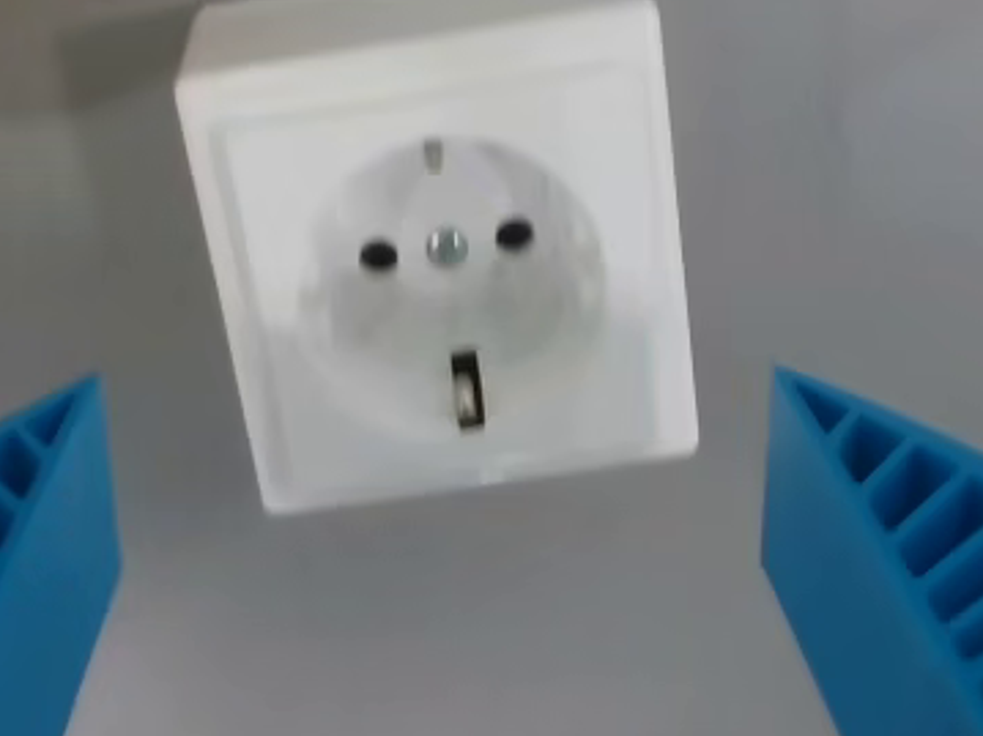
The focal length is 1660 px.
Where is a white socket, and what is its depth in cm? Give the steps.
Pixel: (433, 154)
Edges: (213, 268), (676, 194)
Apparent size = √((676 - 213)² + (268 - 194)²) = 469 px
True size ≈ 5.9 cm
Depth = focal length · true size / apparent size = 1660 · 5.9 / 469 = 20.9 cm
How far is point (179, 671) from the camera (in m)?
0.291
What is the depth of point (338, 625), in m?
0.288
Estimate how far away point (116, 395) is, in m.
0.270
